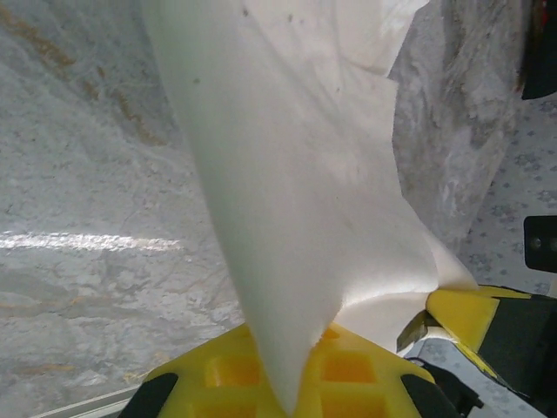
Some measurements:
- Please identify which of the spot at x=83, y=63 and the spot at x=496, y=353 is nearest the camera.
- The spot at x=83, y=63
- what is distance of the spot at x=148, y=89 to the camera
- 16.5 cm
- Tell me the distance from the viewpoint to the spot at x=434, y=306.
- 22.1 cm
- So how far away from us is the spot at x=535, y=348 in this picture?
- 20.4 cm
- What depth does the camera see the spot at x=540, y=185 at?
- 68.6 cm
